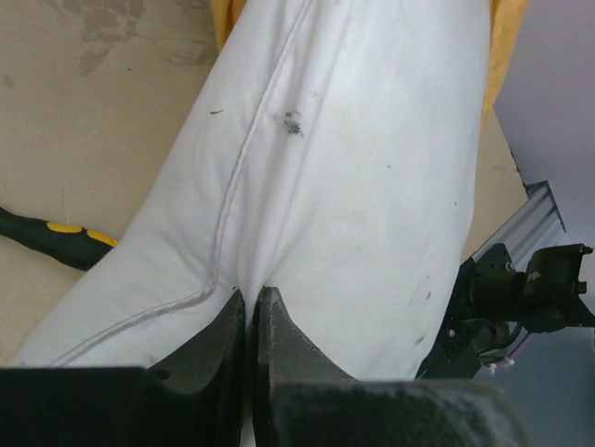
1. From the camera, how far is the surface at (165, 214)?
1: 24.2 centimetres
2: 15.3 centimetres
3: 60.8 centimetres
4: 38.3 centimetres
2: 15.3 centimetres
2. From the camera, how far is the surface at (233, 410)?
1: 8.4 centimetres
2: 3.9 centimetres
1: 8.4 centimetres
3. From the camera, how far is the surface at (488, 247)?
1: 59.4 centimetres
2: 31.8 centimetres
1: 59.4 centimetres
4. From the camera, how far is the surface at (553, 79)?
1: 118.4 centimetres
2: 33.9 centimetres
3: 63.3 centimetres
3: 63.3 centimetres
5. From the camera, how far is the surface at (101, 304)?
1: 4.6 centimetres
2: 23.2 centimetres
3: 13.5 centimetres
4: 7.9 centimetres
3: 13.5 centimetres
6. From the camera, how far is the surface at (265, 303)?
1: 12.3 centimetres
2: 25.4 centimetres
3: 5.9 centimetres
4: 2.9 centimetres
1: 12.3 centimetres
7. How far does the surface at (513, 345) lie from the point of view of this shot?
1: 57.6 centimetres
2: 16.3 centimetres
3: 30.7 centimetres
1: 57.6 centimetres
